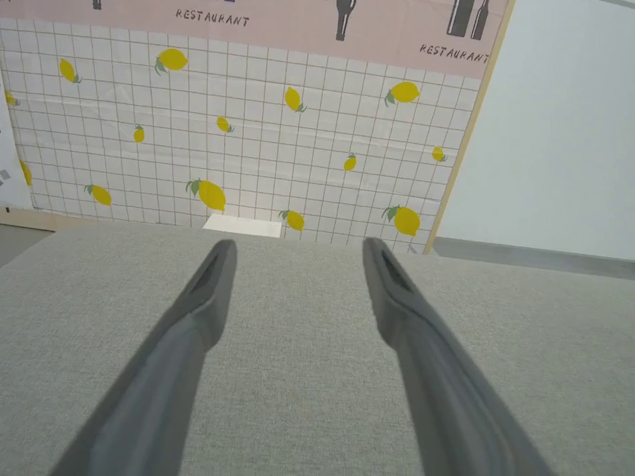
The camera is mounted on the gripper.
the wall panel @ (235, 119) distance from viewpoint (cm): 84.0
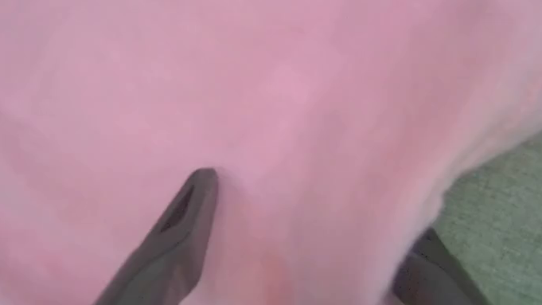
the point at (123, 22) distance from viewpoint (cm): 11.1
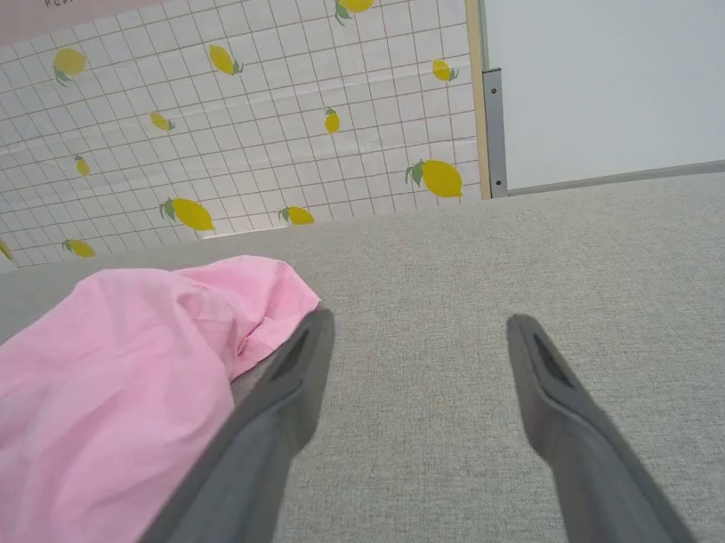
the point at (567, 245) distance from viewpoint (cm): 32.0
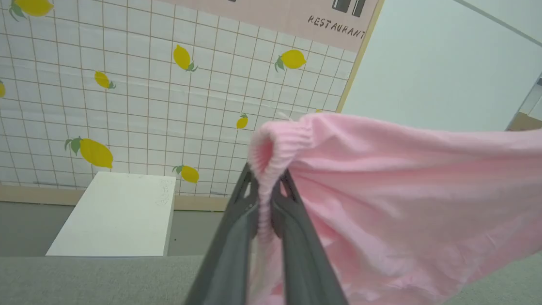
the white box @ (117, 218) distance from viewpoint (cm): 54.1
